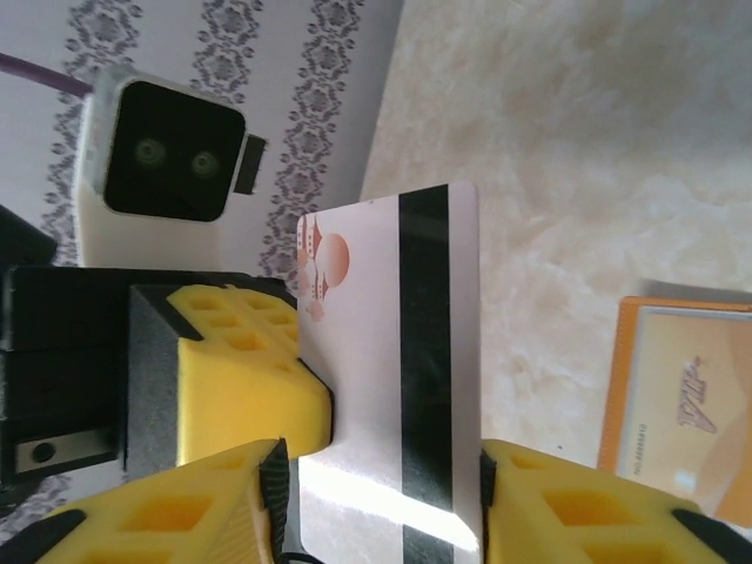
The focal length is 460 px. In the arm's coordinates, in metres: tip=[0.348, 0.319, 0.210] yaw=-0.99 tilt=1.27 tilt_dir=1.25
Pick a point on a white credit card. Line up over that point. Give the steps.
White credit card: pixel (376, 353)
Spot straight below the gripper: (382, 461)
Offset right in the picture ≈ 0.005 m
Offset up in the picture ≈ 0.021 m
Picture right, in the arm's axes = (cos(yaw), sin(yaw)) = (cos(-0.99), sin(-0.99)) = (0.549, -0.836)
Picture up, in the arm's axes = (-sin(yaw), cos(yaw)) = (0.836, 0.549)
Move = offset right × picture right + offset up × picture up = 0.005 × (0.549, -0.836) + 0.021 × (0.836, 0.549) = (0.020, 0.007) m
Target = tip + move = (0.348, 0.319) + (0.020, 0.007) = (0.368, 0.326) m
Length of the move = √(0.020² + 0.007²) = 0.021 m
Lined up to begin with (within 0.02 m)? 0.021 ≥ 0.02, so no
